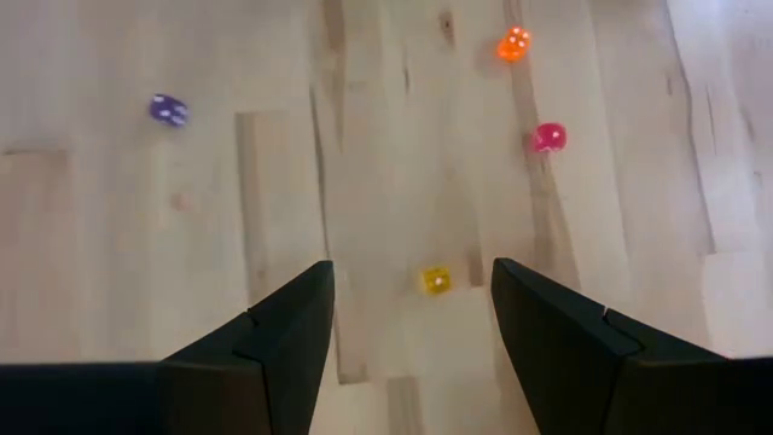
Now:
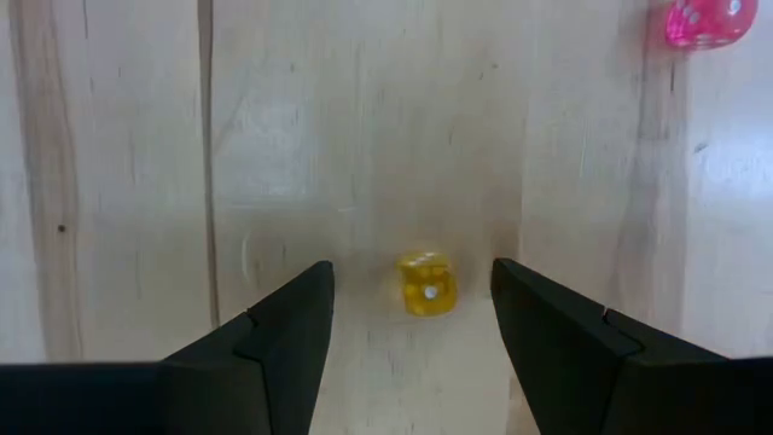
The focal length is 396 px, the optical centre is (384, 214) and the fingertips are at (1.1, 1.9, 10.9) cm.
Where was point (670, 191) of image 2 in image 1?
[556, 220]
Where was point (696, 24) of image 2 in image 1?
[543, 143]
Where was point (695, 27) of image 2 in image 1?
[542, 144]
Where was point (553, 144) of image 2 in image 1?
[489, 204]
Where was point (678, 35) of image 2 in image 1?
[538, 147]
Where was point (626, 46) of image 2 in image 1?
[515, 153]
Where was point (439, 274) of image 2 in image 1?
[441, 272]
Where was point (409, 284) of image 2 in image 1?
[427, 278]
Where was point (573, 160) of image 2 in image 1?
[500, 210]
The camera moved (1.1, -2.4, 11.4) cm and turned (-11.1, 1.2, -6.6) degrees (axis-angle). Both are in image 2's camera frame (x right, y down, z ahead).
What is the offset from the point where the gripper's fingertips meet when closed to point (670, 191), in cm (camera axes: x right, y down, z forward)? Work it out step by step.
Same point in image 1: (556, 220)
Lens distortion: small
Corrected for the turn = (556, 220) rotated by (11.1, -1.2, 6.6) degrees = (551, 162)
Shift in x = 551 − 670 = -119 px
Pixels from centre = 551 − 384 = 167 px
Depth = (focal length × move right − pixels from centre × move ahead) ÷ shift = (396 × 1.1 − 167 × 11.4) ÷ (-119) = (435.6 − 1903.8) ÷ (-119) = -1468.2 ÷ (-119) = 12.3 cm
Right of the camera = (x − centre x) × depth ÷ focal length = (670 − 384) × 12.3 ÷ 396 = 8.9 cm
Down from the camera = (y − centre y) × depth ÷ focal length = (191 − 214) × 12.3 ÷ 396 = -0.7 cm
From the fingertips = (right, down, depth) − fingertips = (8.9, -0.7, 12.3) − (1.1, 1.9, 10.9) = (7.8, -2.6, 1.4) cm
If I closed now, would that point be between the fingertips? no
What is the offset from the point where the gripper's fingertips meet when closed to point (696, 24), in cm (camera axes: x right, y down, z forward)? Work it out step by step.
Same point in image 1: (543, 143)
Lens distortion: small
Corrected for the turn = (543, 143) rotated by (11.1, -1.2, 6.6) degrees = (553, 81)
Shift in x = 553 − 696 = -143 px
Pixels from centre = 553 − 384 = 169 px
Depth = (focal length × move right − pixels from centre × move ahead) ÷ shift = (396 × 1.1 − 169 × 11.4) ÷ (-143) = (435.6 − 1926.6) ÷ (-143) = -1491 ÷ (-143) = 10.4 cm
Right of the camera ≈ 8.3 cm
Down from the camera ≈ -5.1 cm
From the fingertips = (right, down, depth) − fingertips = (8.3, -5.1, 10.4) − (1.1, 1.9, 10.9) = (7.2, -7.0, -0.5) cm
If I closed now, would that point be between the fingertips? no
